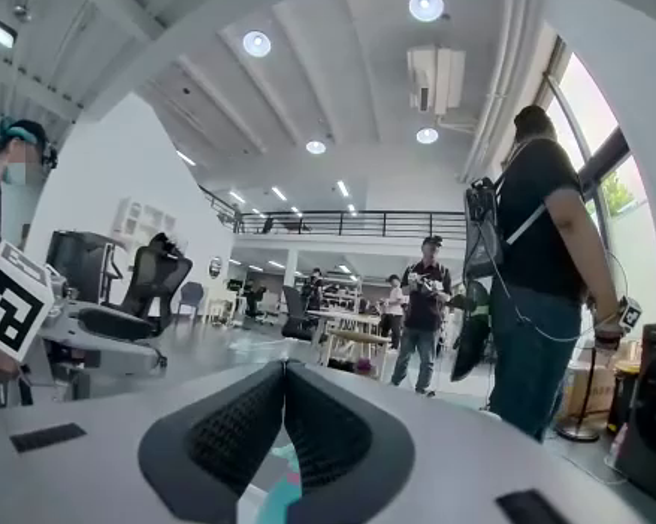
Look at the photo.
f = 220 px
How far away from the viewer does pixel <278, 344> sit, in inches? About 152.7 in from the camera.
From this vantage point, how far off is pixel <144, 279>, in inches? The depth is 53.6 in.
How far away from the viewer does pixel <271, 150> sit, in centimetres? Roughly 740.2 cm.
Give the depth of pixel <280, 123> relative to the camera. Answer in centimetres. I'd estimate 621.2 cm.
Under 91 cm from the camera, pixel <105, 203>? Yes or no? no
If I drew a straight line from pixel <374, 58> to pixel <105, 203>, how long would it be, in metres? About 5.752 m apart.
